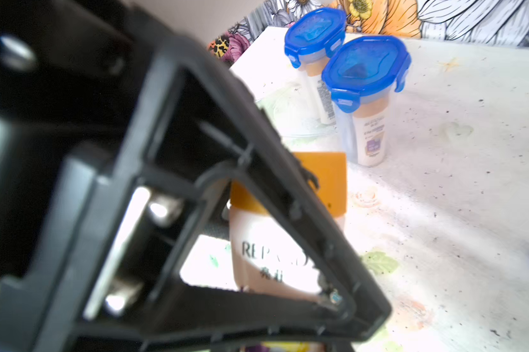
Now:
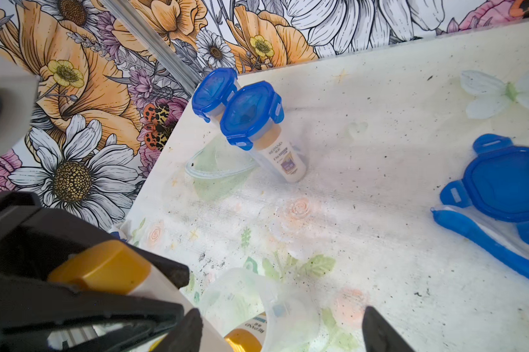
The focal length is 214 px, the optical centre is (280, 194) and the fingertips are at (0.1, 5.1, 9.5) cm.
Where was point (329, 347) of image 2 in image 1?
[372, 349]
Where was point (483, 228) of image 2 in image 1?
out of view
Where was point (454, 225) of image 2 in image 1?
out of view
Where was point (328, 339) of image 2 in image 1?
[373, 341]
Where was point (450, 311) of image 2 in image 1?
out of view
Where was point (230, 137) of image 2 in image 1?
[335, 90]
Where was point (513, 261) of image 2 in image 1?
out of view
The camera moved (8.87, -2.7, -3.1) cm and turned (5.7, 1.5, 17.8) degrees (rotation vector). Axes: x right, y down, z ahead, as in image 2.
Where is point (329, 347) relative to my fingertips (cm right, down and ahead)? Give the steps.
Same point in image 1: (372, 349)
Lens distortion: small
With the camera's turn undone = (372, 349) rotated by (-5.7, -1.5, -17.8) degrees = (421, 343)
Shift in x = 421 − 329 = 92 px
Pixels from centre = 421 − 280 = 141 px
Depth = (focal length × move right − pixels from centre × move ahead) / shift = (214 × 8.87 − 141 × (-3.1)) / 92 = (1898.18 − (-437.1)) / 92 = 2335.28 / 92 = 25.4 cm
Right of the camera ≈ 5.8 cm
Down from the camera ≈ 16.9 cm
Offset = (right, down, depth) − fingertips = (5.8, 16.9, 25.4) − (0.1, 5.1, 9.5) = (5.7, 11.8, 15.9) cm
Is that point where the fingertips would close? no
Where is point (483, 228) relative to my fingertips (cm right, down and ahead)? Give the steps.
Same point in image 1: out of view, so can't triangulate
Depth ≈ 22.9 cm
Right of the camera ≈ 21.9 cm
Down from the camera ≈ 3.4 cm
Offset = (right, down, depth) − fingertips = (21.9, 3.4, 22.9) − (0.1, 5.1, 9.5) = (21.8, -1.7, 13.4) cm
Is that point where the fingertips would close? no
